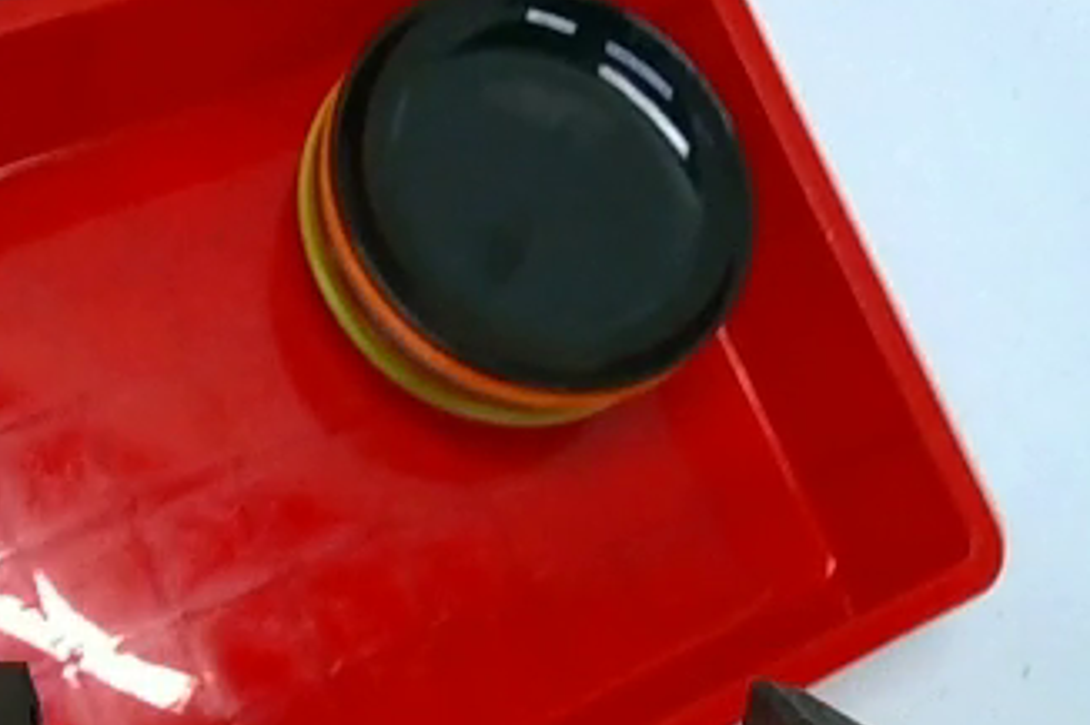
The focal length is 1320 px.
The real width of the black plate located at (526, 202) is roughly 144 millimeters.
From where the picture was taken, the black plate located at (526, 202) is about 438 millimeters away.
